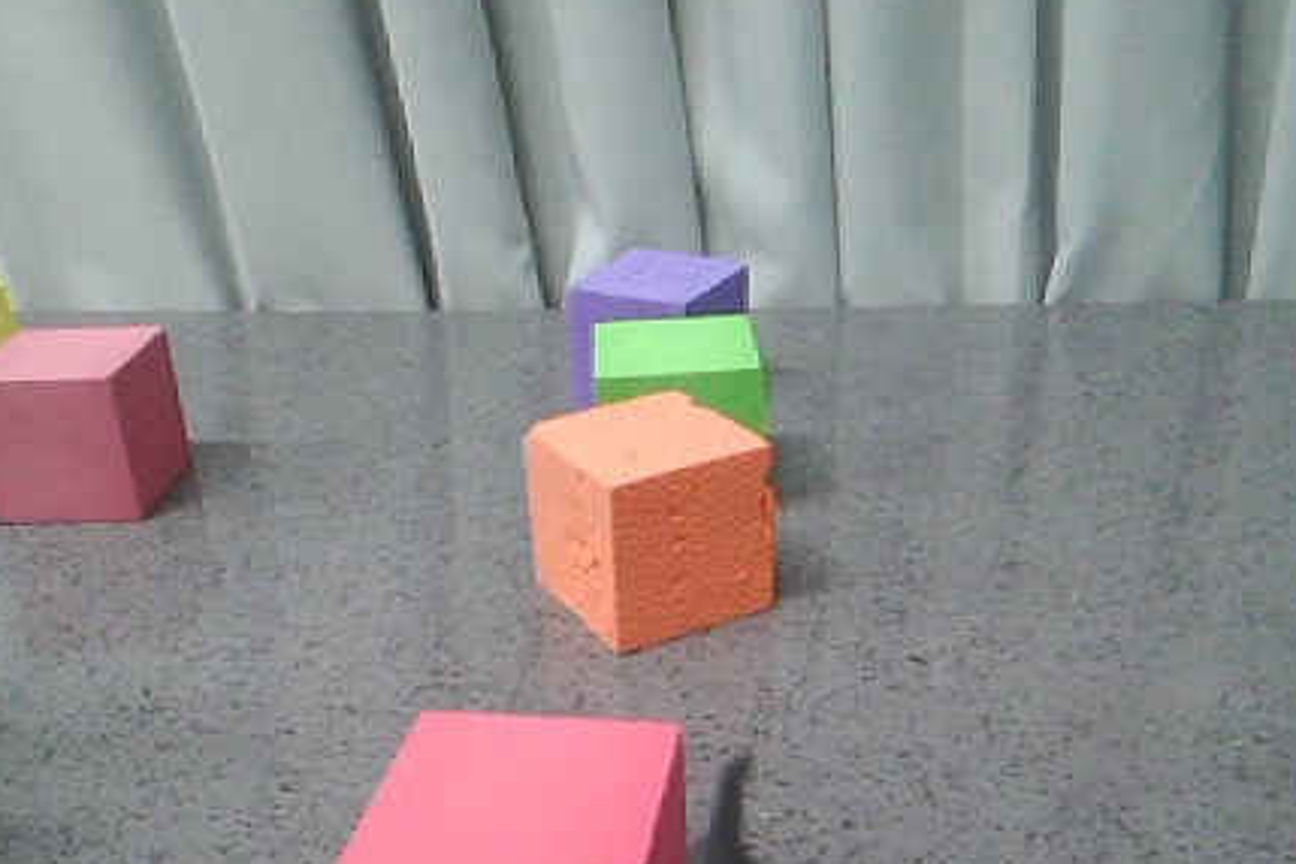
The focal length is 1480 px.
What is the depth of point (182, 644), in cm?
49.9
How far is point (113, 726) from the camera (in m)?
0.457
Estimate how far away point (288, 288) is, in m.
0.819
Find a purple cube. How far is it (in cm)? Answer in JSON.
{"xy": [644, 282], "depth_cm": 63.8}
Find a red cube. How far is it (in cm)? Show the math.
Position in the image: (74, 415)
Edge pixels: (70, 331), (78, 521)
Span in pixels = √((78 − 70)² + (521 − 331)²) = 190 px
Real span ≈ 7.7 cm
Distance from the camera = focal length × real span ÷ span in pixels = 1480 × 7.7 ÷ 190 = 60.0 cm
